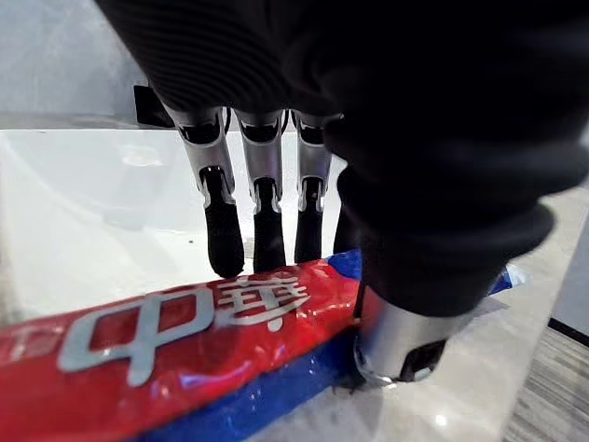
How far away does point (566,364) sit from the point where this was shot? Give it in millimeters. 1002 mm
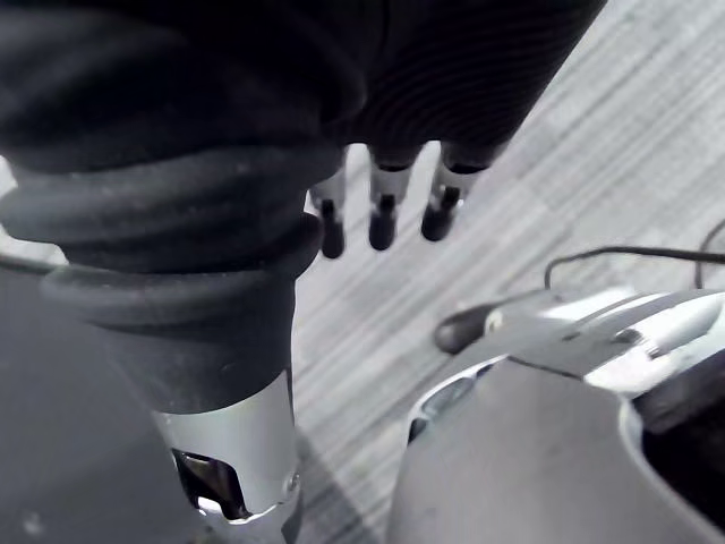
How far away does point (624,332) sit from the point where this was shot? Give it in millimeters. 162 mm
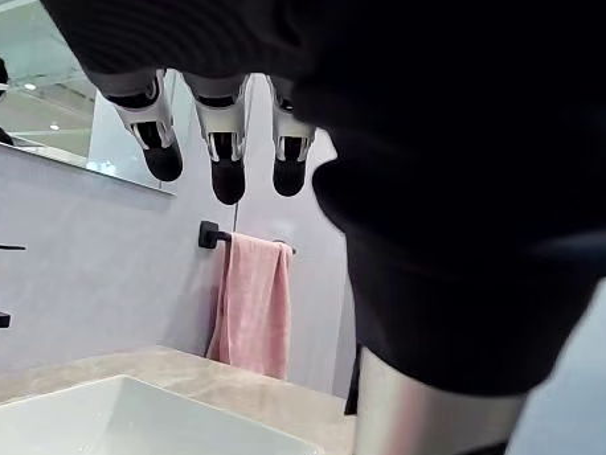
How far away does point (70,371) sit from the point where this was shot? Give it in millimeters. 540 mm
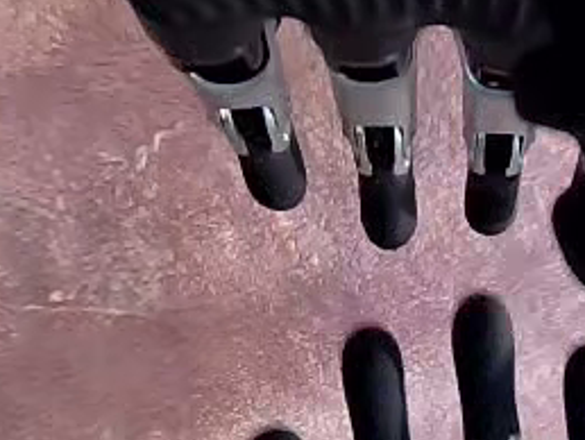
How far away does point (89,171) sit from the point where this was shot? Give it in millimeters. 272 mm
